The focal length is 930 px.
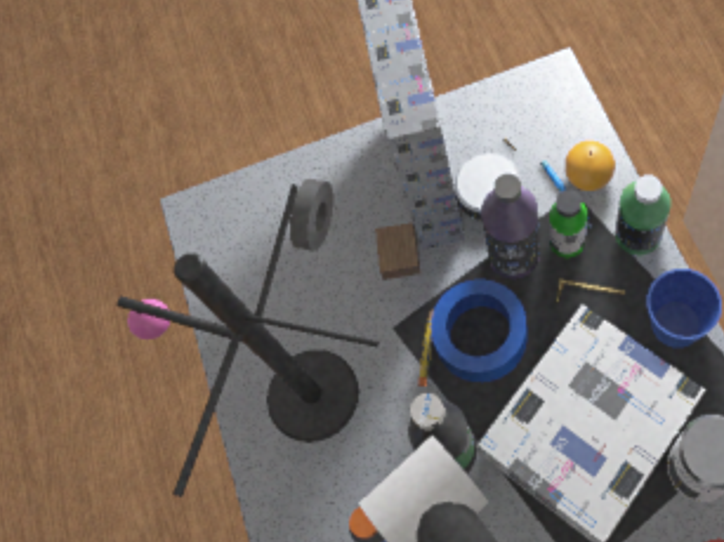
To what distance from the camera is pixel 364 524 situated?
38.89 inches

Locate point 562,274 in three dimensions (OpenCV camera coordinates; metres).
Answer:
(0.248, 0.006, 1.137)

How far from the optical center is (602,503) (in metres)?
0.980

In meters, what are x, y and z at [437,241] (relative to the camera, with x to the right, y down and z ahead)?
(0.095, -0.037, 1.168)

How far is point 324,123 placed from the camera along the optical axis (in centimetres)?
235.6

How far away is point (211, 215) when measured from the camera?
125.6 cm

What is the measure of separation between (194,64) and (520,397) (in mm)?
1721

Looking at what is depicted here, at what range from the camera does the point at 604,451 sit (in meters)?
0.997

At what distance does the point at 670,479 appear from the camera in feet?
3.360

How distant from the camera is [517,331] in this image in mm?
1074

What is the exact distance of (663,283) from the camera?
104.9cm

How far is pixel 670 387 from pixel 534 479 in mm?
181
